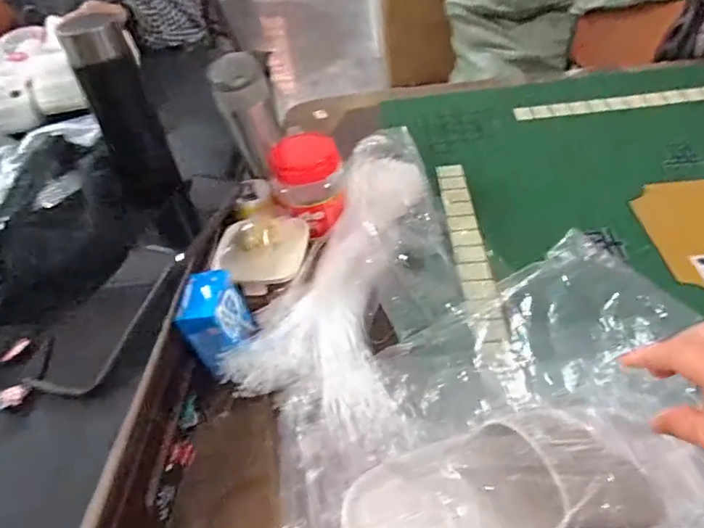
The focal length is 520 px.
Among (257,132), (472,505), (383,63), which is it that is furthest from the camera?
(383,63)

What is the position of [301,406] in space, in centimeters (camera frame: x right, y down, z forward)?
(-4.9, 13.9, 50.5)

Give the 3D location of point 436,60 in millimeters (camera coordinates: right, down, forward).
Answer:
(360, -867, 2208)

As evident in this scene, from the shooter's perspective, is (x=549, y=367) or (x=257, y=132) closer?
(x=549, y=367)

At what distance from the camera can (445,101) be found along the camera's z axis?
0.882 metres

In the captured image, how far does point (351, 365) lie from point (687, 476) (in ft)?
0.964

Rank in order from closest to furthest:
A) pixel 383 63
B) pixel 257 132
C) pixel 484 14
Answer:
pixel 257 132 → pixel 484 14 → pixel 383 63

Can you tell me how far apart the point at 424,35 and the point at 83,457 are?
2098 millimetres

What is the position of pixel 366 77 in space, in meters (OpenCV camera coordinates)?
(0.075, -0.981, 2.730)

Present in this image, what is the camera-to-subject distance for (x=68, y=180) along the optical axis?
57.4cm

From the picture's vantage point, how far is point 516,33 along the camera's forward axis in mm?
1764

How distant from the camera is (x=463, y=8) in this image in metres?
1.893

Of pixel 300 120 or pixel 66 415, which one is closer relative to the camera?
pixel 66 415

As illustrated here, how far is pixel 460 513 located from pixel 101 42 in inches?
21.53

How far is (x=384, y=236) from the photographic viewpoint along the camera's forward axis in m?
0.630

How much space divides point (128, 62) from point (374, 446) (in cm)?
46.3

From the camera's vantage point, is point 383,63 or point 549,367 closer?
point 549,367

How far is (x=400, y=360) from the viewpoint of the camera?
1.770 ft

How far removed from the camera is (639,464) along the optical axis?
416mm

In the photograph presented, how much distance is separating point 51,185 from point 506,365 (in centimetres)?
51.8

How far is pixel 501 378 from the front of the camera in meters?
0.504

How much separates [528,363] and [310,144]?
371 mm

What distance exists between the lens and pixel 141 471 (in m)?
0.432
